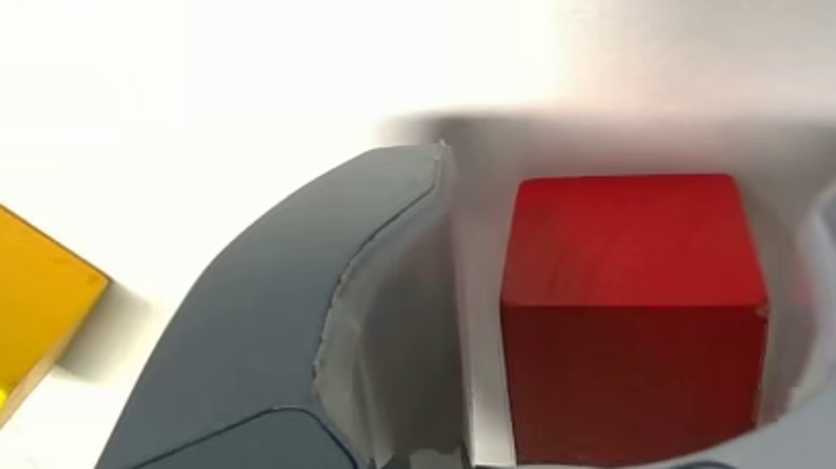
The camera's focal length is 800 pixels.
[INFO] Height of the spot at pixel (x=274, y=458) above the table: 9.2 centimetres
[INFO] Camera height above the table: 13.7 centimetres
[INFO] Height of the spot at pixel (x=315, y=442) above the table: 9.0 centimetres
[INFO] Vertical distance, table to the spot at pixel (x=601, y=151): 0.0 centimetres
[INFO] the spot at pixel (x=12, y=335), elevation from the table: 2.7 centimetres
